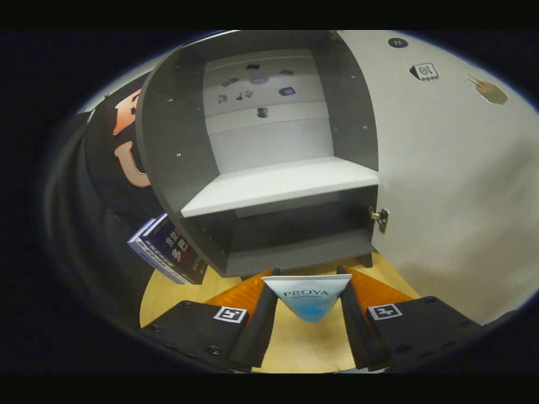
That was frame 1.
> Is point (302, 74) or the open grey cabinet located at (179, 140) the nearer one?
The nearer one is the open grey cabinet located at (179, 140).
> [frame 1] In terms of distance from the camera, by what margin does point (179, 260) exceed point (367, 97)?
0.223 m farther.
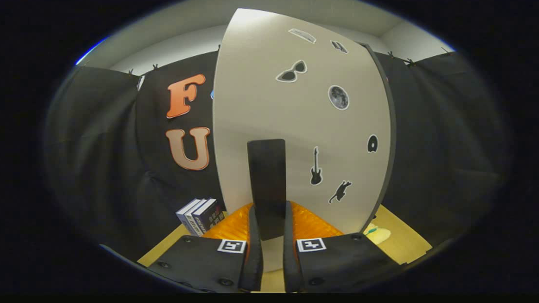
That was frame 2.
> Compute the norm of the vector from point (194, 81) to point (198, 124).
That's roughly 0.318 m.
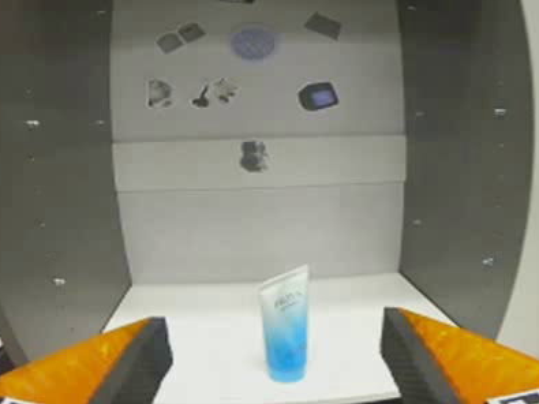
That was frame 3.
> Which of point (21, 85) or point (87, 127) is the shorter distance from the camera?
It looks like point (21, 85) is nearer.
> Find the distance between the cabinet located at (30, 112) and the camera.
That's 0.310 m.
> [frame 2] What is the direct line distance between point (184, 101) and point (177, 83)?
My estimate is 0.178 m.
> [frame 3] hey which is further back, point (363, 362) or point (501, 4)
Probably point (363, 362).
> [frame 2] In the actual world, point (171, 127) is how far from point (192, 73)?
Estimated: 0.398 m.
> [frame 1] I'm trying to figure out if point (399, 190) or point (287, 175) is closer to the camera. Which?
Should be point (399, 190).
